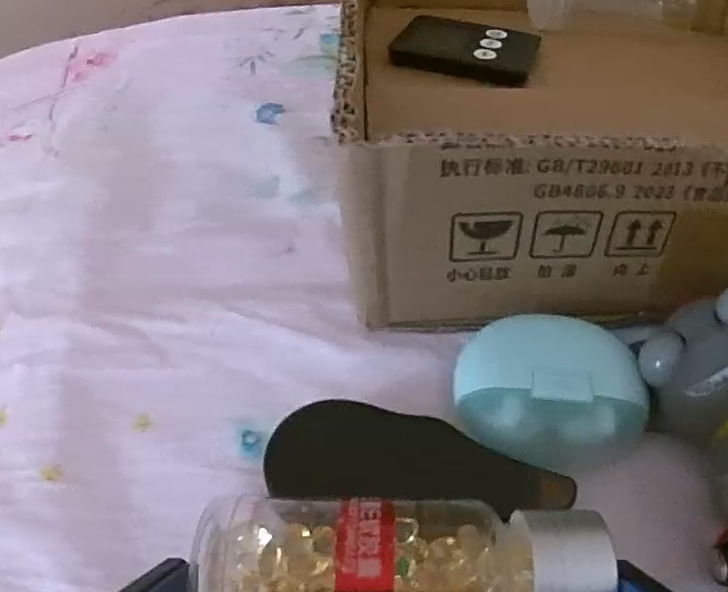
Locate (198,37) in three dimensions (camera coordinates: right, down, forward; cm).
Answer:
(-10.0, -16.0, 36.8)

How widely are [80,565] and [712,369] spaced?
0.612ft

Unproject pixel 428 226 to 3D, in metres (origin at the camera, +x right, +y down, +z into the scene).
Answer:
(0.018, -0.019, 0.180)

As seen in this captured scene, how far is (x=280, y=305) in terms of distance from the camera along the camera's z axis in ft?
0.736

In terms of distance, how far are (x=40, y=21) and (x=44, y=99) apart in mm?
170

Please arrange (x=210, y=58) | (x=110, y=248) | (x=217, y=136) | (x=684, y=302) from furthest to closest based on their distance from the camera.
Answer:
(x=210, y=58) → (x=217, y=136) → (x=110, y=248) → (x=684, y=302)

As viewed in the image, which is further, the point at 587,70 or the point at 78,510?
the point at 587,70

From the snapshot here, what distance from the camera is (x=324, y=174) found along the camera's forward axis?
273 mm

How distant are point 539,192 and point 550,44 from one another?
20.4cm

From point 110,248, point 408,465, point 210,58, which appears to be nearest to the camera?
point 408,465

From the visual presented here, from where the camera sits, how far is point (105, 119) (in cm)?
31.5

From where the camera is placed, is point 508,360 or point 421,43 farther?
point 421,43

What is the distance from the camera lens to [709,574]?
0.154 m

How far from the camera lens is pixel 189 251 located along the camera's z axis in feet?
0.799

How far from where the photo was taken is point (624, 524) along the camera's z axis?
0.167 meters

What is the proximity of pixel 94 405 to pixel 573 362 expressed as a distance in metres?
0.151

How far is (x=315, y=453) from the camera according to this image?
175 millimetres

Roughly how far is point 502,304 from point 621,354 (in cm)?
4.2

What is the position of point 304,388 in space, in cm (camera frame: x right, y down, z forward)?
(-1.9, 2.9, 20.2)

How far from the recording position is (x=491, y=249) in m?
0.187

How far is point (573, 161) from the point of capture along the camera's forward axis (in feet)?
0.533

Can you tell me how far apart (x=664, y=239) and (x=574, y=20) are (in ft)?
0.654

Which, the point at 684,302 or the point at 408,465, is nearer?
the point at 408,465
